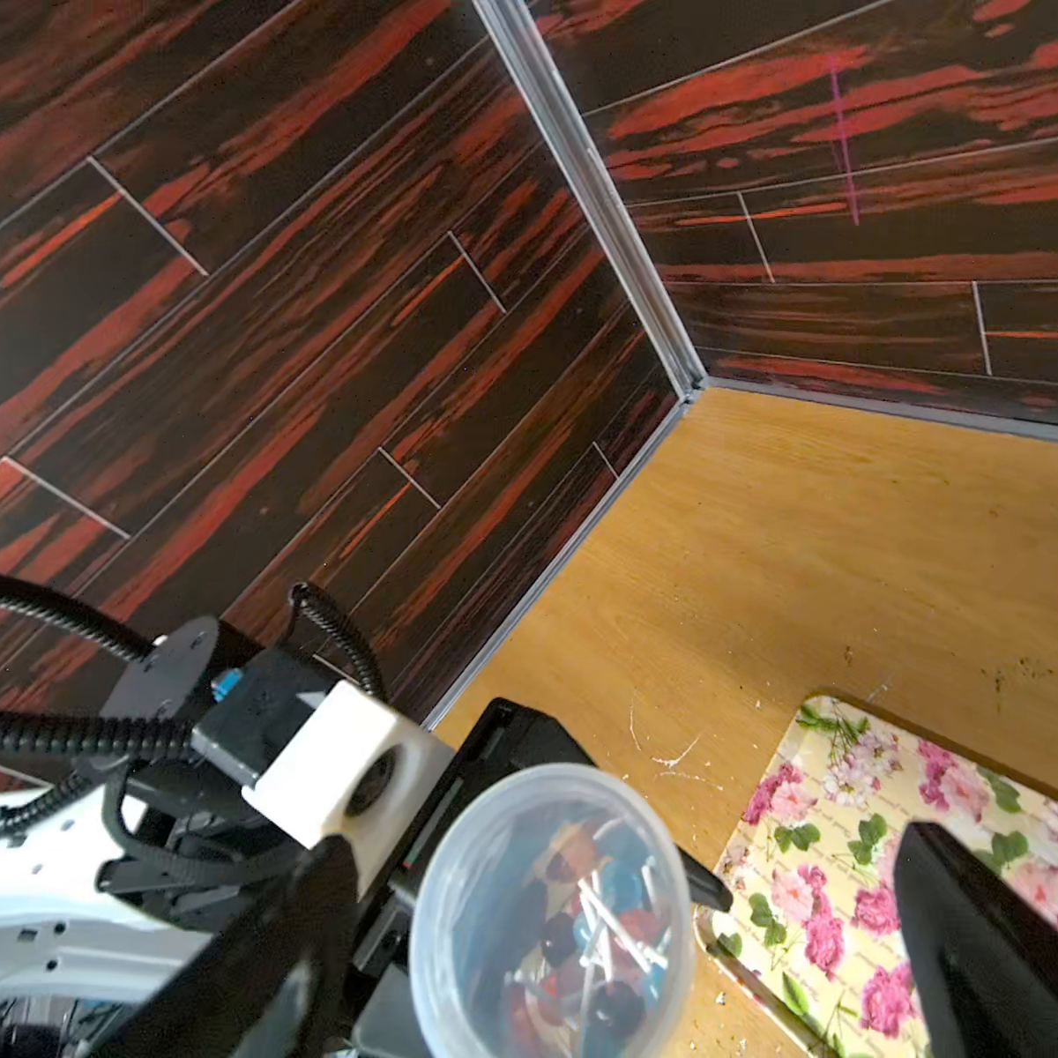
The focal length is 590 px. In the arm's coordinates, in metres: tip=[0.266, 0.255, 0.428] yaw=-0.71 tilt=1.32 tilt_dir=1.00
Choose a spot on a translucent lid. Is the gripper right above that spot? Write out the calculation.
Translucent lid: pixel (573, 960)
Where the gripper would land: (688, 910)
Error right in the image: about -0.025 m
Error up in the image: about -0.005 m
Image right, in the arm's axes = (cos(yaw), sin(yaw)) = (cos(-0.71), sin(-0.71)) = (0.758, -0.652)
Image up, in the arm's axes = (-sin(yaw), cos(yaw)) = (0.652, 0.758)
Move = error right * image right + error up * image up = -0.025 * (0.758, -0.652) + (-0.005) * (0.652, 0.758) = (-0.022, 0.013) m
Target = tip + move = (0.266, 0.255) + (-0.022, 0.013) = (0.244, 0.268) m
Distance to move = sqrt((-0.022)^2 + 0.013^2) = 0.026 m
Lined up (within 0.02 m)? 0.026 >= 0.02, so no
